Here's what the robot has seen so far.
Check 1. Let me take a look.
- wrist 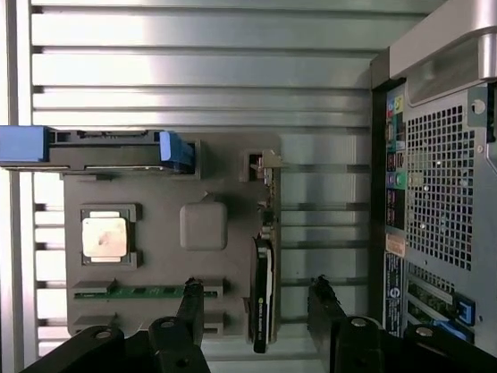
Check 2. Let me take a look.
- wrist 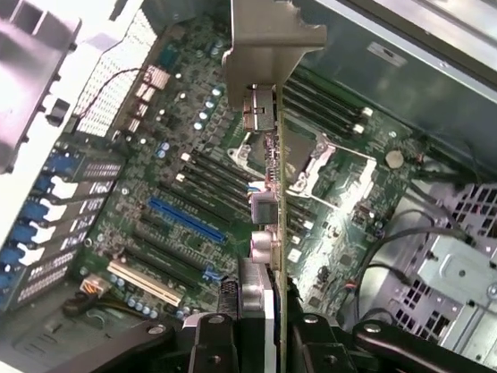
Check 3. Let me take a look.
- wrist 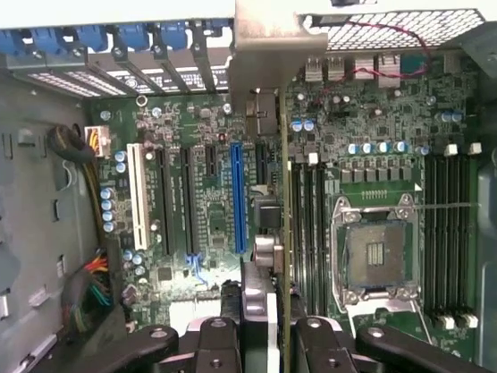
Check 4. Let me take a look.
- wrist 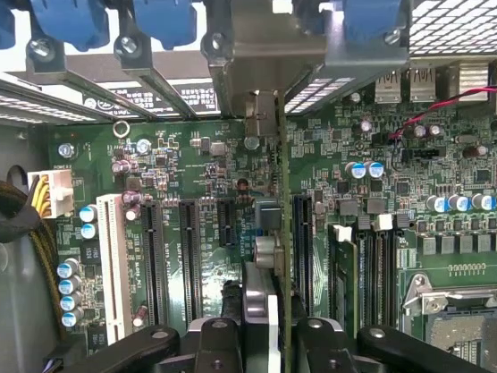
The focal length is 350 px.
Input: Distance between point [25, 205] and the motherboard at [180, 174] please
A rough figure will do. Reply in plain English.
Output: ~7 cm
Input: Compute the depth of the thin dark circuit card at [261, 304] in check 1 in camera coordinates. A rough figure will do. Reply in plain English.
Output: Roughly 29 cm from the viewpoint.
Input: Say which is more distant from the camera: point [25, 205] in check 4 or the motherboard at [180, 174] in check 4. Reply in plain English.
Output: The motherboard at [180, 174] in check 4 is deeper.
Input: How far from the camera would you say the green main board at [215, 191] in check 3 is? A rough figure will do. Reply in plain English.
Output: 30 cm or so.
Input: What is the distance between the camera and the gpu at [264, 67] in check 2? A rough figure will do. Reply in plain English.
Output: The gpu at [264, 67] in check 2 sits about 11 cm away.
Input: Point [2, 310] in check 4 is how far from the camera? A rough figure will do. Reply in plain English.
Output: About 16 cm from the camera.
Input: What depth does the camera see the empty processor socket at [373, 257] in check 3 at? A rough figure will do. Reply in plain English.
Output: I'd estimate 31 cm.
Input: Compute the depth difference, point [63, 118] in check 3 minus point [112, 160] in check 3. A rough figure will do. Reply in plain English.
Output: My estimate is -4 cm.
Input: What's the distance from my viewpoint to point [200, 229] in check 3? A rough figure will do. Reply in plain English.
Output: Estimated at 30 cm.
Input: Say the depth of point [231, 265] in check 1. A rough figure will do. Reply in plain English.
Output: I'd say 36 cm.
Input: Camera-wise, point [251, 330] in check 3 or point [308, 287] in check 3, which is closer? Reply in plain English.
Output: Point [251, 330] in check 3 is closest.
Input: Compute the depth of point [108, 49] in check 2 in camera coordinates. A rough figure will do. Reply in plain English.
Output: Close to 24 cm.
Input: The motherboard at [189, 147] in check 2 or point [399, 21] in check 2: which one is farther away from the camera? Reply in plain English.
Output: The motherboard at [189, 147] in check 2 is more distant.
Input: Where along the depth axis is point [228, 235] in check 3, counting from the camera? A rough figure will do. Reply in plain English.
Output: I'd estimate 30 cm.
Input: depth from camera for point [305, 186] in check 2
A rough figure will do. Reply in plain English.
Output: That's 38 cm.
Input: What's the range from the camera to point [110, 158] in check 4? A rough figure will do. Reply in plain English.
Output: Roughly 19 cm from the viewpoint.
